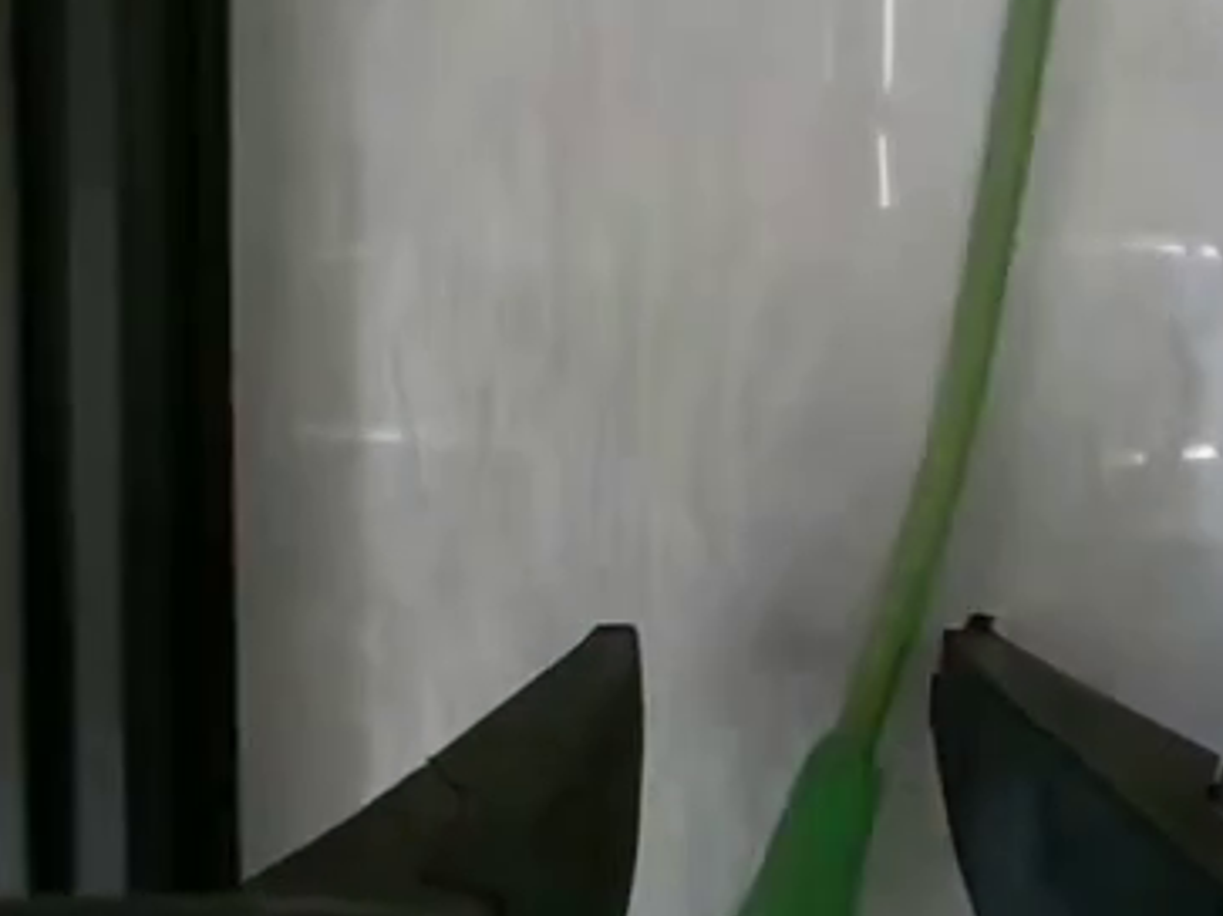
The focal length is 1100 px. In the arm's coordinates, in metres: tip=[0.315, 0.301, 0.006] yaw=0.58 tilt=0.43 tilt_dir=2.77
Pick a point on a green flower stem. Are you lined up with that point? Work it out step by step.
Green flower stem: at (951, 439)
Going straight down, the gripper lands at: (811, 656)
Error right in the picture ≈ 0.015 m
Error up in the picture ≈ 0.023 m
Picture right, in the arm's axes = (cos(yaw), sin(yaw)) = (cos(0.58), sin(0.58)) = (0.836, 0.548)
Picture up, in the arm's axes = (-sin(yaw), cos(yaw)) = (-0.548, 0.836)
Move = error right × picture right + error up × picture up = 0.015 × (0.836, 0.548) + 0.023 × (-0.548, 0.836) = (0.000, 0.027) m
Goal = tip + move = (0.315, 0.301) + (0.000, 0.027) = (0.315, 0.328) m
Distance to move = √(0.000² + 0.027²) = 0.027 m
Lined up (within 0.02 m)? 0.027 ≥ 0.02, so no
